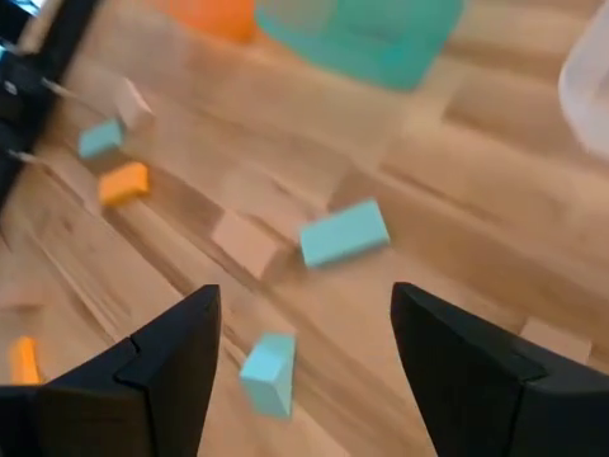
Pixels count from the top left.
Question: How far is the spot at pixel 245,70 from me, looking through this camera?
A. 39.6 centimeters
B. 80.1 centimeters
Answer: A. 39.6 centimeters

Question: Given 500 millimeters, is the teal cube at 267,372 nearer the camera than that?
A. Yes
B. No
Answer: A. Yes

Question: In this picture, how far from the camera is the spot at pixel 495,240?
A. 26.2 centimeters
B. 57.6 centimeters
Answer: A. 26.2 centimeters

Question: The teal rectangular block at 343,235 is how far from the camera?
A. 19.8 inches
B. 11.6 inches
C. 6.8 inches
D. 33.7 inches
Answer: B. 11.6 inches

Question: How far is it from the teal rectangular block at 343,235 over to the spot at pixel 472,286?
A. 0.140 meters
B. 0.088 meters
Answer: B. 0.088 meters

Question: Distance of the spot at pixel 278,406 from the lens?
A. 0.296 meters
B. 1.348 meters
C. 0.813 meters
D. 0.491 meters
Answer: A. 0.296 meters

